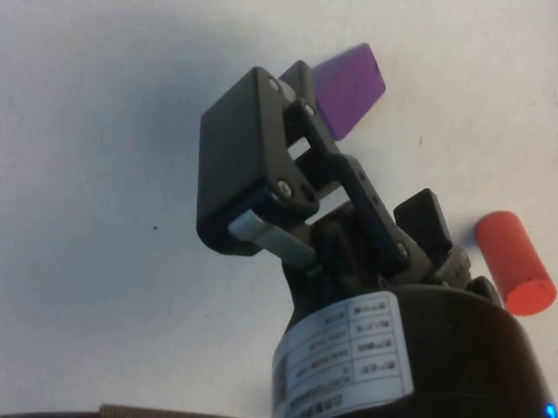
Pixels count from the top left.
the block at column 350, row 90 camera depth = 252 mm
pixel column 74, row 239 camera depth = 334 mm
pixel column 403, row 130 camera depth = 291 mm
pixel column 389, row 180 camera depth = 312 mm
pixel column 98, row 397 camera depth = 448 mm
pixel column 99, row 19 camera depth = 248 mm
